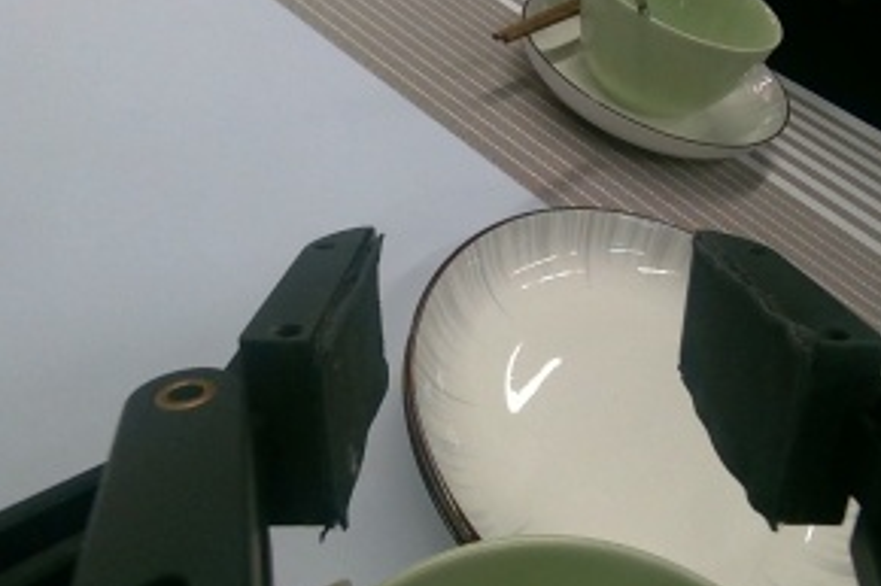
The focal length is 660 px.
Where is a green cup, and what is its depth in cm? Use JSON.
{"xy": [669, 56], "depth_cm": 35.9}
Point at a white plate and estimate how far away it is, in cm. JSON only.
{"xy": [739, 122], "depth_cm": 41.1}
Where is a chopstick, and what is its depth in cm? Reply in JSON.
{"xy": [560, 10], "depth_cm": 41.4}
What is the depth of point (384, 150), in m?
0.333
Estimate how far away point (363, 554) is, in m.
0.203
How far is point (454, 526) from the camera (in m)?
0.175
